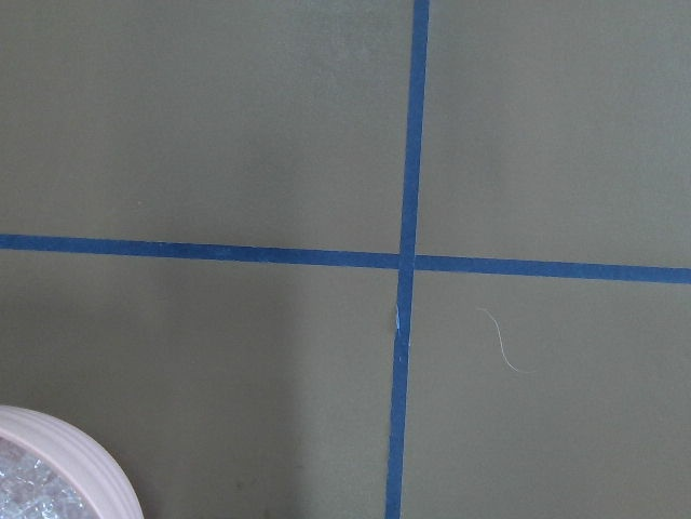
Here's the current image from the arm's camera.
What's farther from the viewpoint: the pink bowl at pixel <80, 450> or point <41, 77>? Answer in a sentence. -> The farther one is point <41, 77>.
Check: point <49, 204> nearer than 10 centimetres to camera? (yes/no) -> no
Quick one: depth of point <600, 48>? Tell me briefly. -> Roughly 32.9 centimetres.
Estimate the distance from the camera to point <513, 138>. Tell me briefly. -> Around 32.9 centimetres.
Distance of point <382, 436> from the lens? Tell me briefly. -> 33.1 centimetres from the camera.
